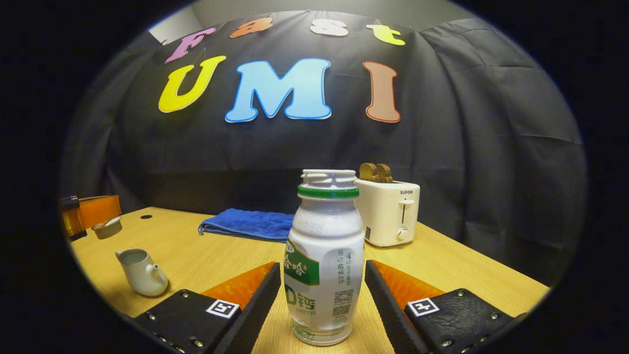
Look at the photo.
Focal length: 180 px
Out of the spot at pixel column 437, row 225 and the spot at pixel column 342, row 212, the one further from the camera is the spot at pixel column 437, row 225.
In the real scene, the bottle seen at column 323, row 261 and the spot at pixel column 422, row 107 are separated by 752 millimeters, point to point.
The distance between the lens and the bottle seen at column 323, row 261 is 86 millimeters.
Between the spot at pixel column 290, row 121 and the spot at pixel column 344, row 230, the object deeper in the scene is the spot at pixel column 290, row 121.
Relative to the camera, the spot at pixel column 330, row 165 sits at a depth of 572 millimeters.
